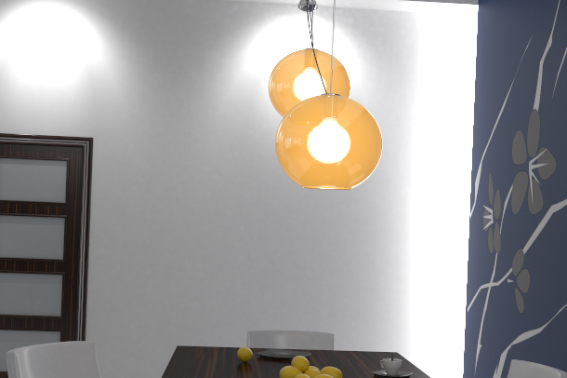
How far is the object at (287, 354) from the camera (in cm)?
393.3
